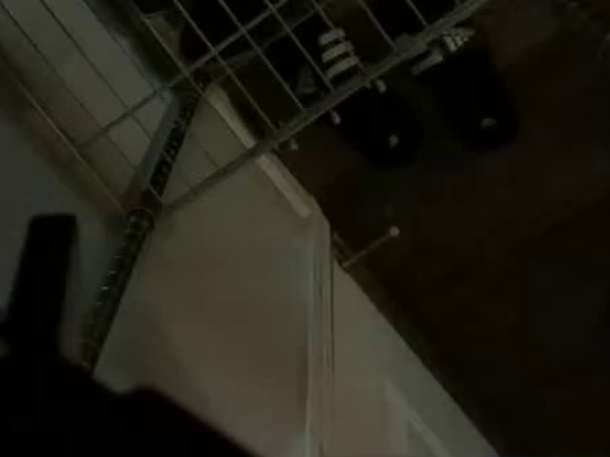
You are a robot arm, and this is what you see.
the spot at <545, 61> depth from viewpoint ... 144 centimeters
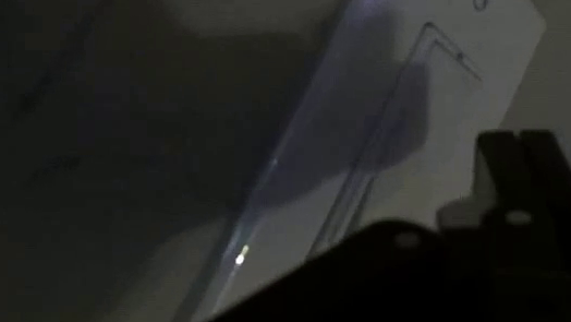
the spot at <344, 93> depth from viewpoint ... 18 centimeters
